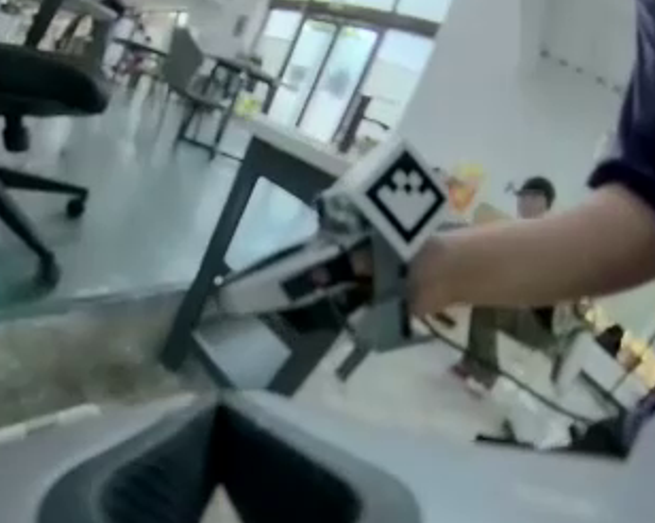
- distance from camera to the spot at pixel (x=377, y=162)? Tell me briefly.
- In this image, the depth of the spot at pixel (x=377, y=162) is roughly 9.0 in.
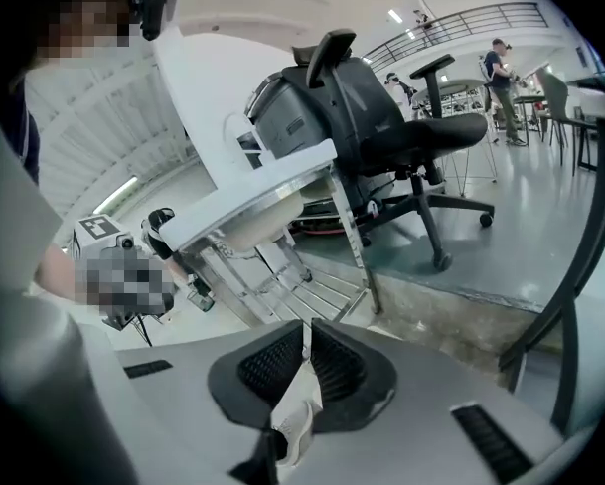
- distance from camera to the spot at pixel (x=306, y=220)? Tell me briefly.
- In this image, the depth of the spot at pixel (x=306, y=220) is roughly 44.2 in.
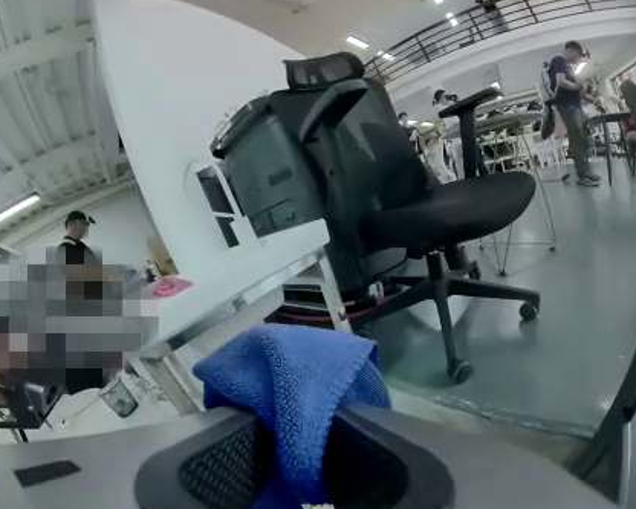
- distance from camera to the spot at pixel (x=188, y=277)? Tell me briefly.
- In this image, the depth of the spot at pixel (x=188, y=277) is roughly 33.4 in.
